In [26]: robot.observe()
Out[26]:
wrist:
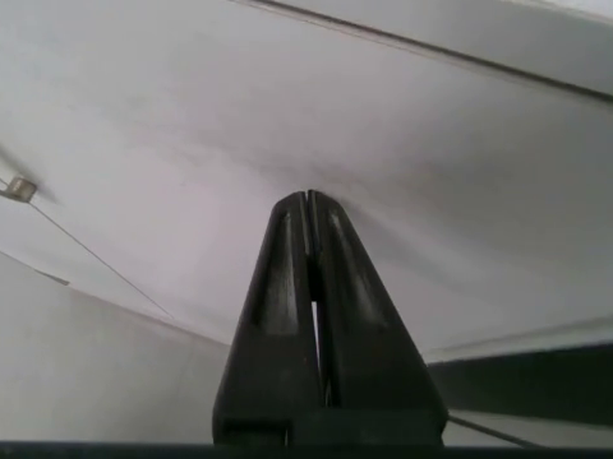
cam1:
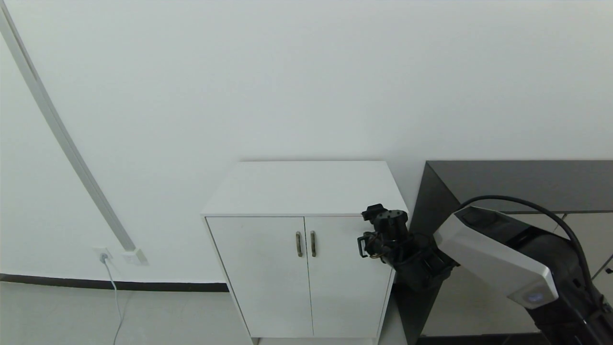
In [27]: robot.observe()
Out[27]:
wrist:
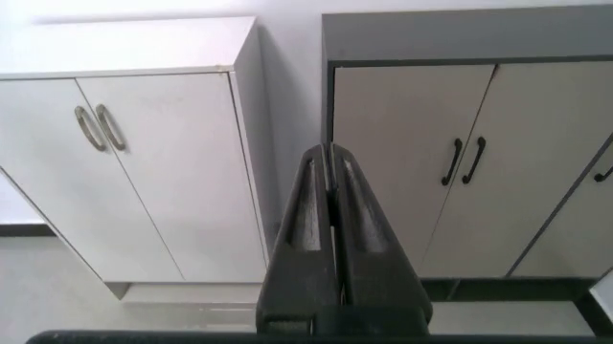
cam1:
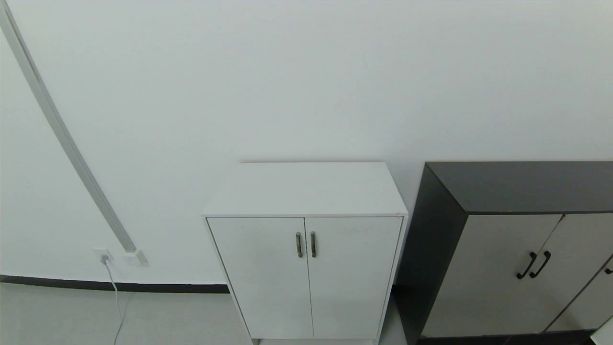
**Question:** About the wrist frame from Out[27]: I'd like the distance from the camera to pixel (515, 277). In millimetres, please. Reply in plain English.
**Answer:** Roughly 1063 mm from the viewpoint.

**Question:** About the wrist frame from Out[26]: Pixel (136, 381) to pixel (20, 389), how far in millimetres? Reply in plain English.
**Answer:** 245 mm or so.

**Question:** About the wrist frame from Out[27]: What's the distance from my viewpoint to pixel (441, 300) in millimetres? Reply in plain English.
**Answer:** It's about 1146 mm away.

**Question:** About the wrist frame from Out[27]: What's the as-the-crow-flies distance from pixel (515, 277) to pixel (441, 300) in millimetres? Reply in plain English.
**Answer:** It's about 260 mm.

